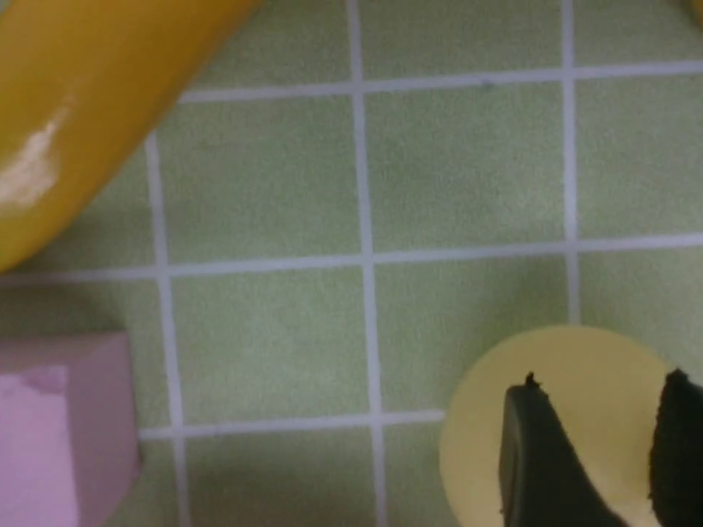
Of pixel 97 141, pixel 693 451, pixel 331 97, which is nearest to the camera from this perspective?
pixel 693 451

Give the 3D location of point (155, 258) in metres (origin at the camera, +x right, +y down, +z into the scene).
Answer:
(-0.046, -0.001, 0.155)

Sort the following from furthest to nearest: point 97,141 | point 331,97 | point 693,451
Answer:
point 331,97 → point 97,141 → point 693,451

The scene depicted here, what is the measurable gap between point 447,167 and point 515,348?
0.146 ft

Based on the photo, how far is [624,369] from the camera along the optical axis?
0.13 metres

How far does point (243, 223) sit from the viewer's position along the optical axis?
155 millimetres

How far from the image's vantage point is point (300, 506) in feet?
0.53

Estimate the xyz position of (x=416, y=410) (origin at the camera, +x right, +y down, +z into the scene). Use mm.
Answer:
(16, 36, 160)

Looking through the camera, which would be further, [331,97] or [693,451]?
[331,97]

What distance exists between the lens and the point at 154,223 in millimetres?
154

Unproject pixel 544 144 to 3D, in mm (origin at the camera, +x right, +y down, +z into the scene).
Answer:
(44, -27, 154)

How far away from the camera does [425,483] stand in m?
0.16

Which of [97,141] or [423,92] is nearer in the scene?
[97,141]

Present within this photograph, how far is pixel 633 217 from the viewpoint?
0.16 m

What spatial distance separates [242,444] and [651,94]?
4.95 inches

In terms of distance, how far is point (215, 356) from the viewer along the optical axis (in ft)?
0.52

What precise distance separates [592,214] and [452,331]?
42 mm

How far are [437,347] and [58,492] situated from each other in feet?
0.28

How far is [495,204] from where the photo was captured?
0.16 metres

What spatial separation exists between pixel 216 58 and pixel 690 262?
0.392 feet

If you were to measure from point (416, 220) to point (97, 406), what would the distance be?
8.1cm

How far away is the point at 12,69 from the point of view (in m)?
0.12
